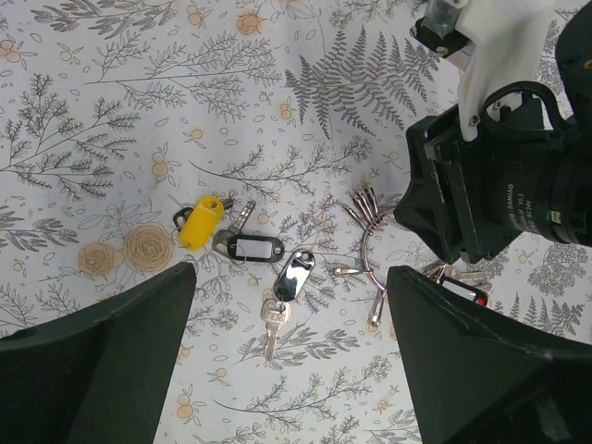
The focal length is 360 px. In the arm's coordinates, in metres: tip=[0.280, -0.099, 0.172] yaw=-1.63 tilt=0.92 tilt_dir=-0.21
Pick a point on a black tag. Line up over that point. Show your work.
Black tag: pixel (252, 246)
Spot straight below the gripper: (254, 254)
Error right in the image ≈ -0.001 m
Error up in the image ≈ 0.007 m
Image right, in the arm's axes = (cos(yaw), sin(yaw)) = (cos(-1.63), sin(-1.63)) = (-0.059, -0.998)
Image up, in the arm's axes = (-sin(yaw), cos(yaw)) = (0.998, -0.059)
Move = error right × image right + error up × image up = -0.001 × (-0.059, -0.998) + 0.007 × (0.998, -0.059) = (0.007, 0.001) m
Target = tip + move = (0.280, -0.099) + (0.007, 0.001) = (0.287, -0.098) m
Distance to move = √(0.007² + 0.001²) = 0.007 m
Already lined up (within 0.02 m)? 0.007 < 0.02, so yes
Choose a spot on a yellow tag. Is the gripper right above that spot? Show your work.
Yellow tag: pixel (201, 223)
Spot straight below the gripper: (254, 254)
Error right in the image ≈ -0.044 m
Error up in the image ≈ 0.026 m
Image right, in the arm's axes = (cos(yaw), sin(yaw)) = (cos(-1.63), sin(-1.63)) = (-0.059, -0.998)
Image up, in the arm's axes = (-sin(yaw), cos(yaw)) = (0.998, -0.059)
Move = error right × image right + error up × image up = -0.044 × (-0.059, -0.998) + 0.026 × (0.998, -0.059) = (0.029, 0.042) m
Target = tip + move = (0.280, -0.099) + (0.029, 0.042) = (0.309, -0.057) m
Distance to move = √(0.029² + 0.042²) = 0.051 m
Lined up (within 0.02 m)? 0.051 ≥ 0.02, so no
